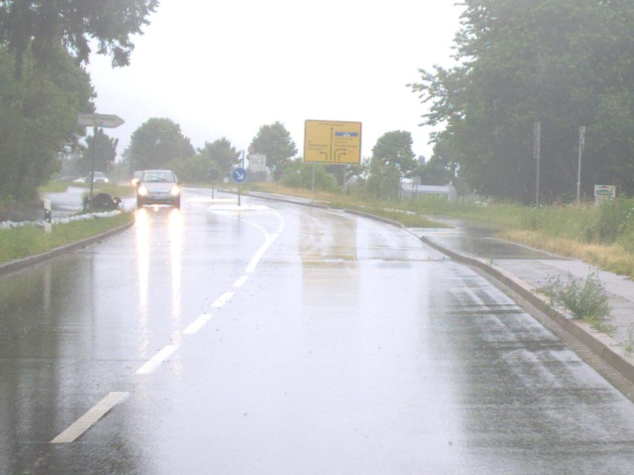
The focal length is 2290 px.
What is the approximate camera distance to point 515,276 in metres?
34.1

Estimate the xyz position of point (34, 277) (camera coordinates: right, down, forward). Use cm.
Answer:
(-465, 66, 3806)

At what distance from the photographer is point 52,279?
39.2m

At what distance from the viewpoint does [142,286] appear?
61506mm

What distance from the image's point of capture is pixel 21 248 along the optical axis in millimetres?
36826

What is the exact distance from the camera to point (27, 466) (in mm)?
12187

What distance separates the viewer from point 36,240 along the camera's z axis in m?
38.5

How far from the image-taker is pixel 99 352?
61317 millimetres

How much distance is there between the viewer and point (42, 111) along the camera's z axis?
64597 mm

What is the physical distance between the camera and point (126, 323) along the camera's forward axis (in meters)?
61.5
